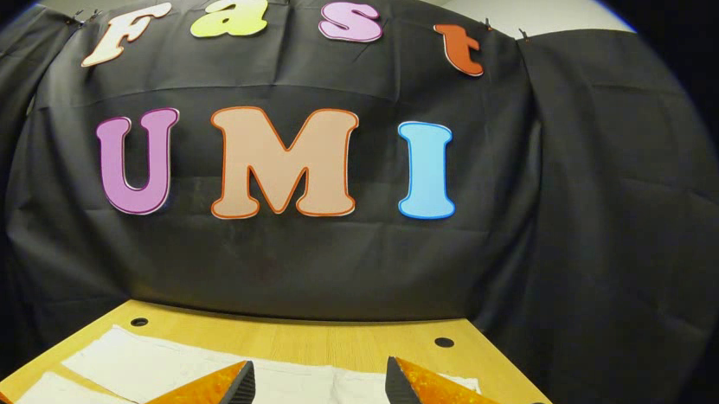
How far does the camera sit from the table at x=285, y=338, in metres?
0.538 m
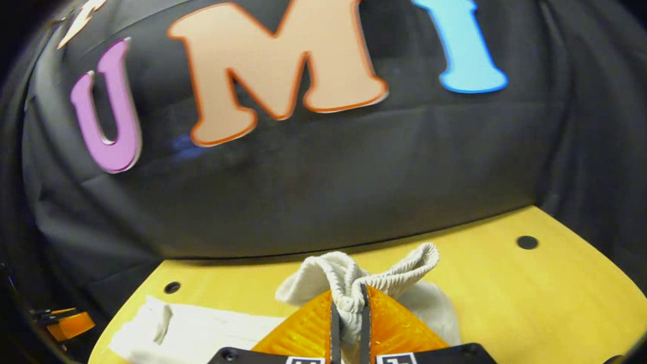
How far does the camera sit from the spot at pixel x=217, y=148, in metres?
0.457 m
